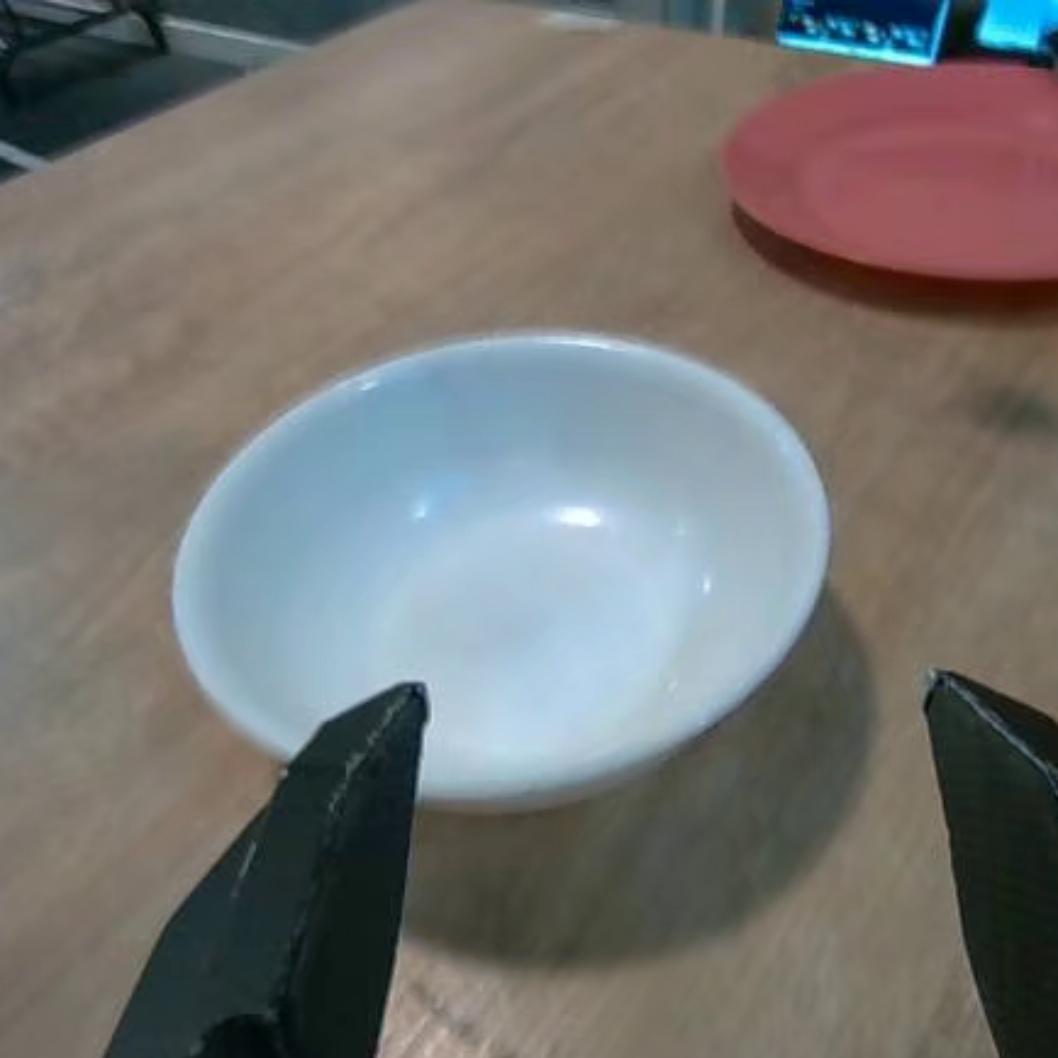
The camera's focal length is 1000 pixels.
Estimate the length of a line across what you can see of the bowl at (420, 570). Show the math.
Real span ≈ 15.0 cm
Edges: (174, 570), (825, 570)
Span in pixels = 825 − 174 = 651 px
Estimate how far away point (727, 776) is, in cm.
23.1
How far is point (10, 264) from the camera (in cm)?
46.1
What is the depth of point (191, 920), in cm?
7.2
